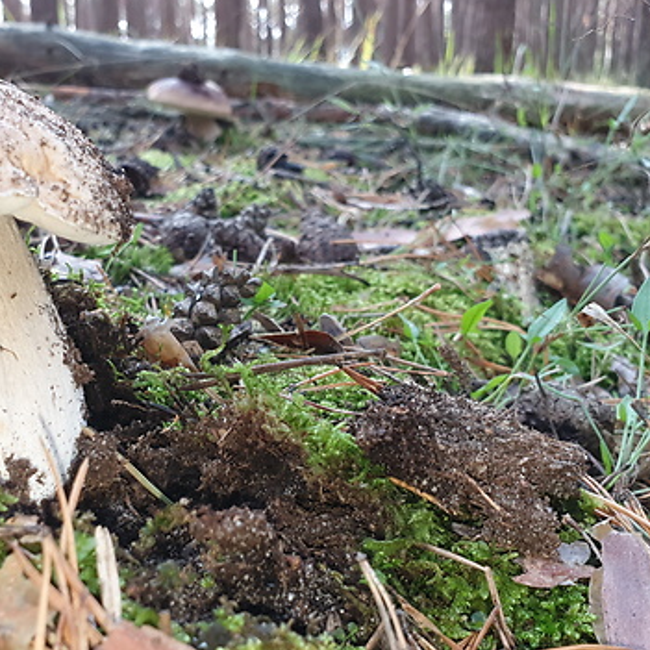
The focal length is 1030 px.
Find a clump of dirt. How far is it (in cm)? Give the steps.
Position in the image: (234, 523)
Edge pixels: (86, 452), (356, 567)
Size in pixels = sqrt((356 - 86)^2 + (567 - 452)^2) = 293 px
True size: about 8.6 cm
Distance from the camera = focal length * true size / size in pixels = 1030 * 8.6 / 293 = 30.2 cm
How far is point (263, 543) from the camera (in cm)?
28.5
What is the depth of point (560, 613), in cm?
29.2
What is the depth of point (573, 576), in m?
0.295
